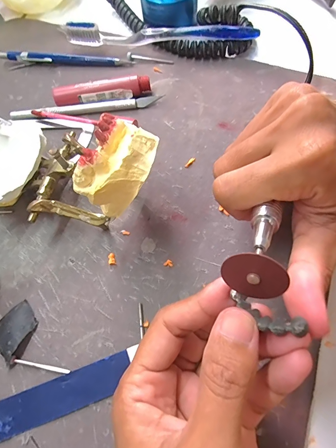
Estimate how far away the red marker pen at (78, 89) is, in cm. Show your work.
Edge pixels: (52, 96), (150, 84)
True size across the line of sight ≈ 9.0 cm
Size in the image = sqrt((150 - 52)^2 + (96 - 84)^2) = 99 px
Focal length ≈ 290 px
Distance = focal length * true size / size in the image = 290 * 9.0 / 99 = 26.4 cm
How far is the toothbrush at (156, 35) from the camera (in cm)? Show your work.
Edge pixels: (64, 34), (259, 34)
True size across the line of sight ≈ 19.2 cm
Size in the image = 259 - 64 = 195 px
Distance = focal length * true size / size in the image = 290 * 19.2 / 195 = 28.6 cm
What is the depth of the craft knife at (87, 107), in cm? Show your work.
Edge pixels: (9, 117), (157, 100)
True size across the line of sight ≈ 13.5 cm
Size in the image = sqrt((157 - 9)^2 + (117 - 100)^2) = 149 px
Distance = focal length * true size / size in the image = 290 * 13.5 / 149 = 26.3 cm
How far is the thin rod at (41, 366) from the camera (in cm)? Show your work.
Edge pixels: (13, 360), (69, 372)
True size across the line of sight ≈ 3.6 cm
Size in the image = sqrt((69 - 13)^2 + (372 - 360)^2) = 57 px
Distance = focal length * true size / size in the image = 290 * 3.6 / 57 = 18.3 cm
